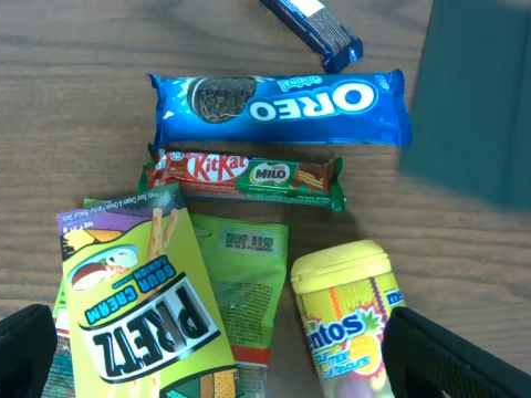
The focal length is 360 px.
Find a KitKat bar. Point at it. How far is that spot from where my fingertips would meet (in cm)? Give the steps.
Where the fingertips would meet: at (213, 326), depth ≈ 9.5 cm
KitKat bar: at (211, 175), depth ≈ 24.1 cm
Forward = object depth - fingertip depth = 24.1 - 9.5 = 14.6 cm
Right of the fingertips ≈ -0.2 cm
Down from the fingertips ≈ -5.0 cm
Straight-line distance = sqrt(forward^2 + right^2 + down^2) = sqrt(14.6^2 + (-0.2)^2 + (-5.0)^2) = 15.4 cm
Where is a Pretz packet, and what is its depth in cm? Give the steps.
Location: (151, 347)
Edges: (68, 317), (210, 289)
Span in pixels = sqrt((210 - 68)^2 + (317 - 289)^2) = 145 px
Actual span ≈ 7.8 cm
Depth = focal length * actual span / span in pixels = 360 * 7.8 / 145 = 19.4 cm
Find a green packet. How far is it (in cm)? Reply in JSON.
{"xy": [243, 247], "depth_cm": 24.3}
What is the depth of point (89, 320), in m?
0.192
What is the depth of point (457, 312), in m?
0.237
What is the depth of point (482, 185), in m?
0.265
